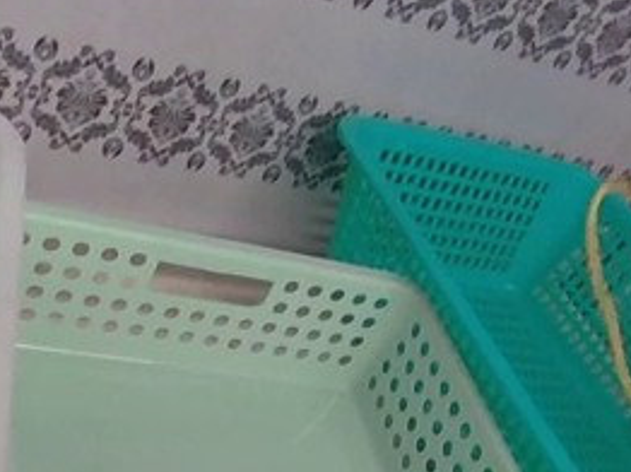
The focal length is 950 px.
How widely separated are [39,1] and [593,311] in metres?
0.454

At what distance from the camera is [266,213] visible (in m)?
0.683

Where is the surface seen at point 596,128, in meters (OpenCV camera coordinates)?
(0.215, -0.080, 0.765)

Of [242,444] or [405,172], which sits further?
[405,172]

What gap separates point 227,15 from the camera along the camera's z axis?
1.862 ft

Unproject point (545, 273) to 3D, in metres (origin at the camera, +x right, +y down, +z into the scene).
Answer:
(0.181, 0.032, 0.768)

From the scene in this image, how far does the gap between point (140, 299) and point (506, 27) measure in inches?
12.76

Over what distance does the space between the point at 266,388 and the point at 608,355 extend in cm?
29.7

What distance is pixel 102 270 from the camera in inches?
18.42

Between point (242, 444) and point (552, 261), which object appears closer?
point (242, 444)

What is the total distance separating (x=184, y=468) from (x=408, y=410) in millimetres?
134

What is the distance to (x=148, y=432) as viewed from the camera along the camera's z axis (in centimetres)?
47.4

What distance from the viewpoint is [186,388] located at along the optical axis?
20.12 inches

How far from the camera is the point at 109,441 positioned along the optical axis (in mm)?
455

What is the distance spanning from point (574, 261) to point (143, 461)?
422 mm

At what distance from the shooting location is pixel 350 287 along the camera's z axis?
530 mm

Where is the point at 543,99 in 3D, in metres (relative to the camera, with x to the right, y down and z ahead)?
(0.164, -0.096, 0.721)

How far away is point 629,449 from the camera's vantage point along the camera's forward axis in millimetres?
671

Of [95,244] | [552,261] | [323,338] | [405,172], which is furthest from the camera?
[552,261]

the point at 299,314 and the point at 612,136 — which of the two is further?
the point at 612,136

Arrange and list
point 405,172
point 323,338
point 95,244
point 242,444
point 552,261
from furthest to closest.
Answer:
point 552,261, point 405,172, point 323,338, point 242,444, point 95,244

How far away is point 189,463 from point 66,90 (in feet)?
0.758

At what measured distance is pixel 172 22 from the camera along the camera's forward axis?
1.823 ft
